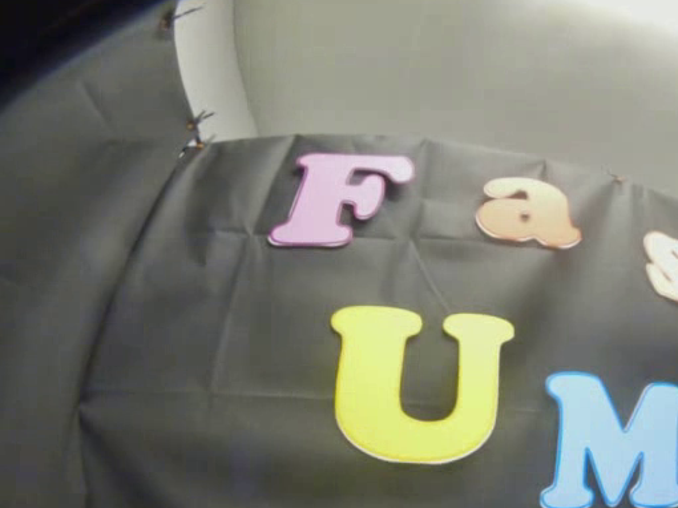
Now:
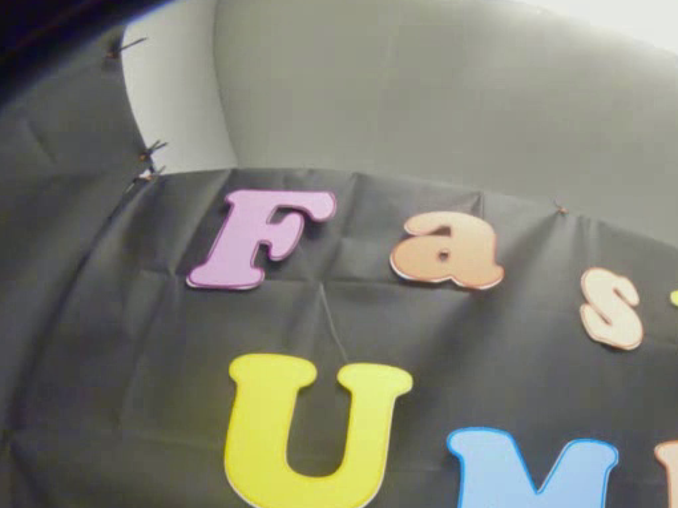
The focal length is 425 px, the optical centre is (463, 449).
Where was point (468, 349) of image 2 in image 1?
[554, 302]
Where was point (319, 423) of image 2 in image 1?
[429, 370]
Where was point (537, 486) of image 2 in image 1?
[624, 425]
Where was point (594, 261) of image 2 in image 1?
[651, 225]
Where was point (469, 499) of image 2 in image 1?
[567, 438]
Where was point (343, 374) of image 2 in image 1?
[448, 323]
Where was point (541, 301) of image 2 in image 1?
[612, 260]
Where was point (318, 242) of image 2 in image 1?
[400, 203]
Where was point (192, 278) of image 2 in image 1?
[274, 237]
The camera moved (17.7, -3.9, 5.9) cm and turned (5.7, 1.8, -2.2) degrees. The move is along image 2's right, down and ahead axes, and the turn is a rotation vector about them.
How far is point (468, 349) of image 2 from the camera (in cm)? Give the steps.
Match in image 1: (554, 302)
Lens distortion: too large to triangulate
Depth by eye: about 85.9 cm
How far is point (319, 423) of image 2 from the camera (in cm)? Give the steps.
Match in image 1: (429, 370)
Lens distortion: too large to triangulate
Depth by eye: about 75.2 cm
